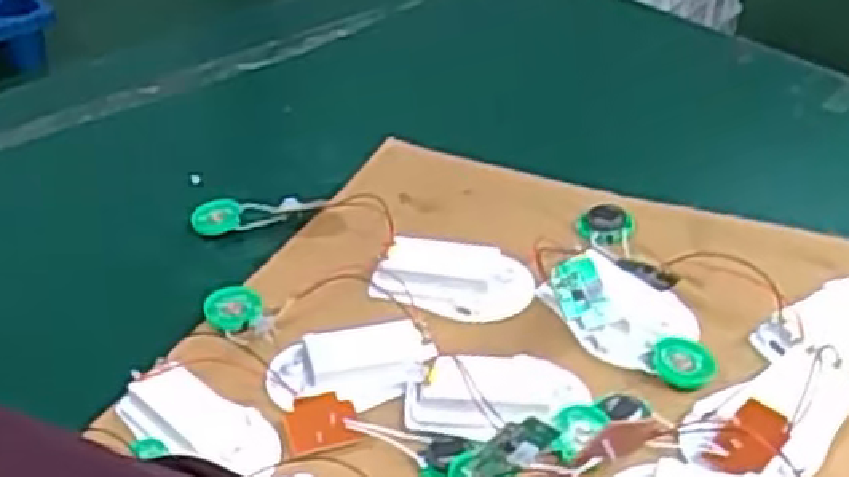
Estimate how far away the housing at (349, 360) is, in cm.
50.5
